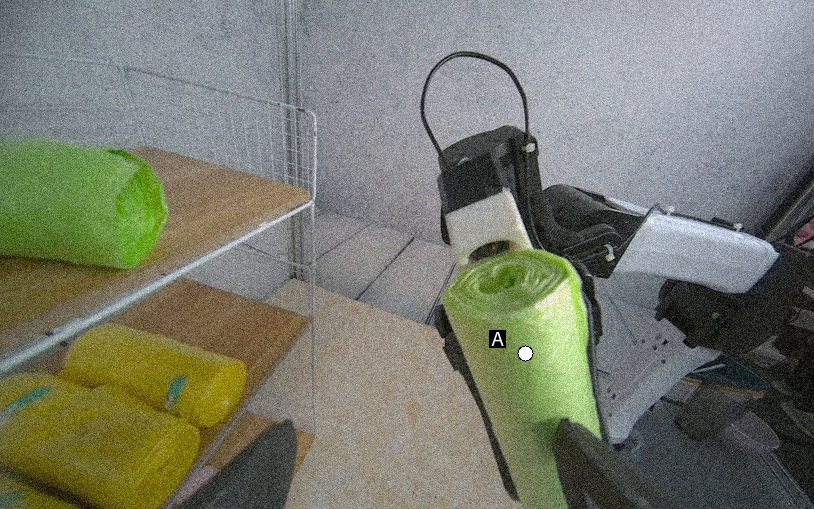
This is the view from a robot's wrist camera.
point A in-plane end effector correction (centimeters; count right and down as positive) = (3.2, -2.9)
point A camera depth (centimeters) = 8.5
